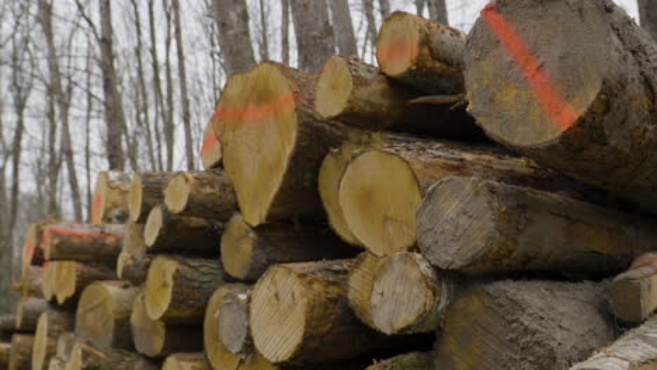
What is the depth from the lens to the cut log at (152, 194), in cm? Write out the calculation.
Opposite edges: (160, 171), (134, 221)
Real size parallel to the image plane ~ 35.6 cm
Size in the image = sqrt((160 - 134)**2 + (221 - 171)**2) = 56 px
Focal length ~ 630 px
Depth = focal length * real size / size in the image = 630 * 35.6 / 56 = 400.5 cm
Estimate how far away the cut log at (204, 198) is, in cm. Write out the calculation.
Opposite edges: (163, 191), (237, 203)
Real size parallel to the image plane ~ 40.5 cm
Size in the image = sqrt((237 - 163)**2 + (203 - 191)**2) = 75 px
Depth = focal length * real size / size in the image = 630 * 40.5 / 75 = 340.2 cm
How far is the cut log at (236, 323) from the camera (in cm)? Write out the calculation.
Opposite edges: (236, 289), (238, 355)
Real size parallel to the image plane ~ 28.3 cm
Size in the image = sqrt((238 - 236)**2 + (355 - 289)**2) = 66 px
Depth = focal length * real size / size in the image = 630 * 28.3 / 66 = 270.1 cm
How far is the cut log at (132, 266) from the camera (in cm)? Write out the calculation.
Opposite edges: (116, 261), (147, 271)
Real size parallel to the image plane ~ 20.0 cm
Size in the image = sqrt((147 - 116)**2 + (271 - 261)**2) = 33 px
Depth = focal length * real size / size in the image = 630 * 20.0 / 33 = 381.8 cm
